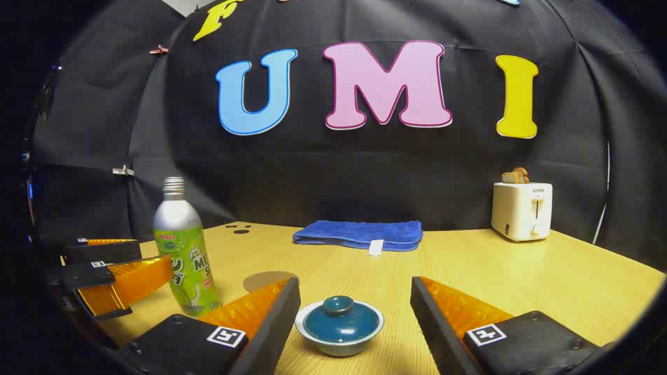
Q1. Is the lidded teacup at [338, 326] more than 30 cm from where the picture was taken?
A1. Nope

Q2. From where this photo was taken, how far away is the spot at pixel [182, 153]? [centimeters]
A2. About 80.1 cm.

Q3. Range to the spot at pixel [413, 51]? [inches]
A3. The depth is 20.9 in.

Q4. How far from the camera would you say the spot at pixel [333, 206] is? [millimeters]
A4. 748 mm or so.

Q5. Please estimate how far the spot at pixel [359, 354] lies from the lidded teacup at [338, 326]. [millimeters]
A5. 72 mm or so.

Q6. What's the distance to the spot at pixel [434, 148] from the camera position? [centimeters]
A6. 61.2 cm or so.

